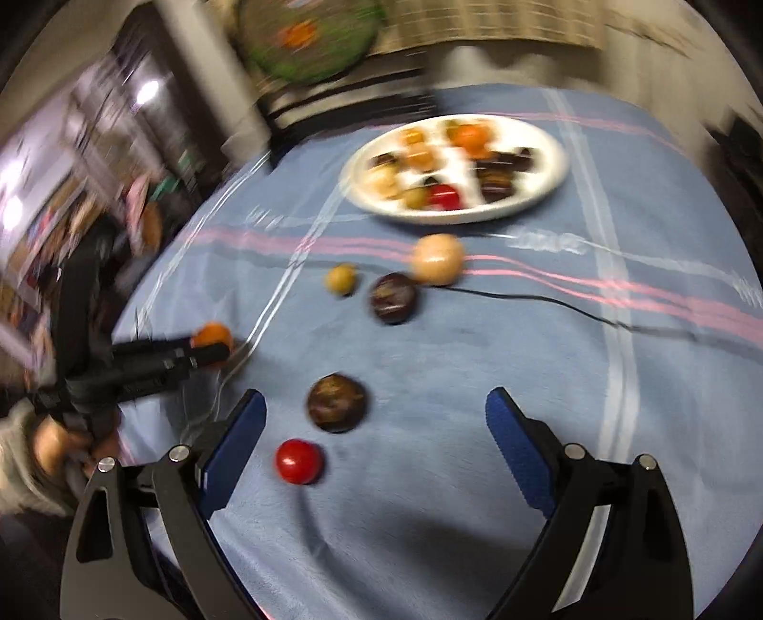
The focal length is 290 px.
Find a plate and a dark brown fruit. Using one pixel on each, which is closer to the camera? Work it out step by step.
Plate: pixel (515, 134), depth ≈ 30.2 cm
Dark brown fruit: pixel (337, 401), depth ≈ 18.3 cm
Comparison: 18.3 < 30.2
Closer to the camera: dark brown fruit
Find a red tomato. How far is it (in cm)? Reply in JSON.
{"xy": [298, 459], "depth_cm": 16.5}
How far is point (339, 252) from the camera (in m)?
0.30
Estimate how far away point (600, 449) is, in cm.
12.2
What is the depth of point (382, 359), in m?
0.21
